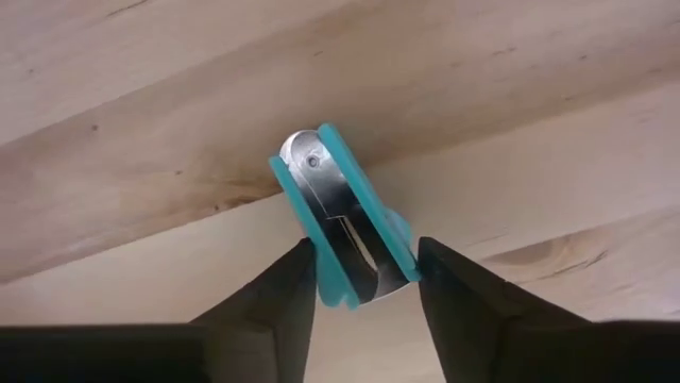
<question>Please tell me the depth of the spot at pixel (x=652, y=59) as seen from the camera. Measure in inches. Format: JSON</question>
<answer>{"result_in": 4}</answer>
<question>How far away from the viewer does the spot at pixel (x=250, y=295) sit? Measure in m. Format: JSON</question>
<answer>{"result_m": 0.07}</answer>
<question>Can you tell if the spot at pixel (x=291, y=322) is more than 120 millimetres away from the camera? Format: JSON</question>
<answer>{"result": false}</answer>
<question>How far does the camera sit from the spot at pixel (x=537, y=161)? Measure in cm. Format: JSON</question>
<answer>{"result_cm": 11}</answer>
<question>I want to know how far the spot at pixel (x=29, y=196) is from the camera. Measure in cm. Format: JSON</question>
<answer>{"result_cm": 12}</answer>
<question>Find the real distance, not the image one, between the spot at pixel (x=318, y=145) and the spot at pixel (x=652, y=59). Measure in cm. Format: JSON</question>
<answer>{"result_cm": 10}</answer>
